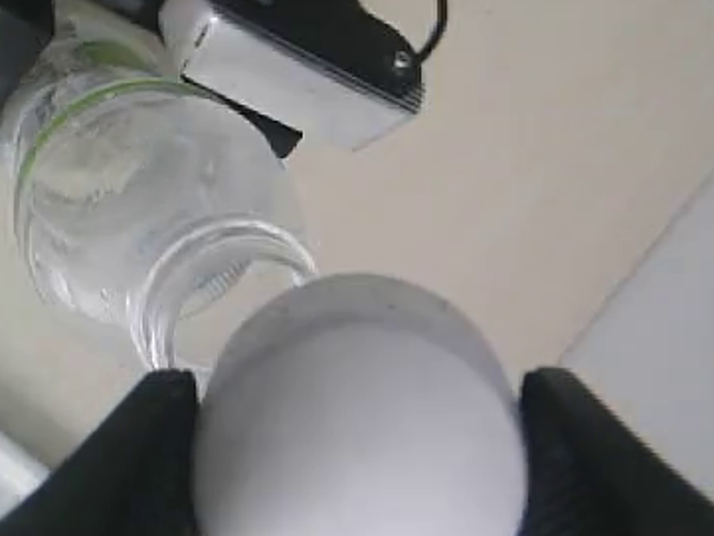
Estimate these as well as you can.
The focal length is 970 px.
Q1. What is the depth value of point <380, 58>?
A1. 10.2 inches

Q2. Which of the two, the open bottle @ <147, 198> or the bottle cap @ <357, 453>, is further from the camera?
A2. the open bottle

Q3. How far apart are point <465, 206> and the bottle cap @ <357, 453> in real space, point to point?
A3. 17.1 inches

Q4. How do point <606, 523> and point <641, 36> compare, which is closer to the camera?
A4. point <606, 523>

